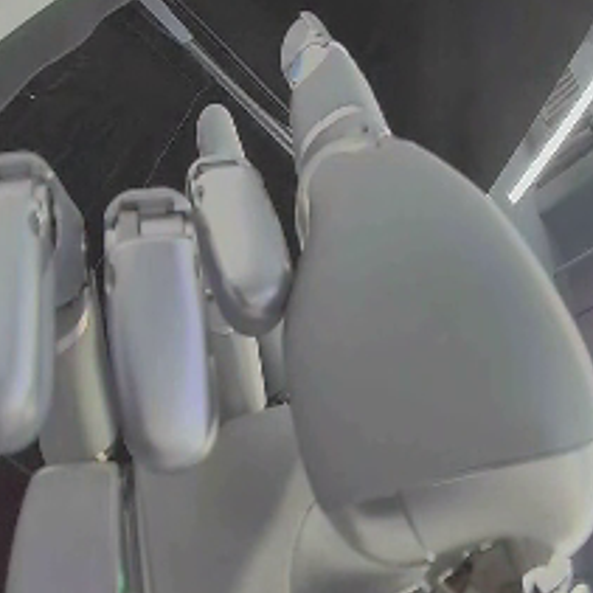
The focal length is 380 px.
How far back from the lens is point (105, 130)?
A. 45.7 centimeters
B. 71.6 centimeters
B.
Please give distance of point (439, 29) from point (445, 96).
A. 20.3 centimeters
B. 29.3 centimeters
A.
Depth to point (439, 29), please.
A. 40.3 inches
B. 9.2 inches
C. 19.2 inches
A.
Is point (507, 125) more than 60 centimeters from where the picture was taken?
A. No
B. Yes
B.
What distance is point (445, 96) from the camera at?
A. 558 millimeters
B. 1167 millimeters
B.
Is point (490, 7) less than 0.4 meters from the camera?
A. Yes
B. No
B.
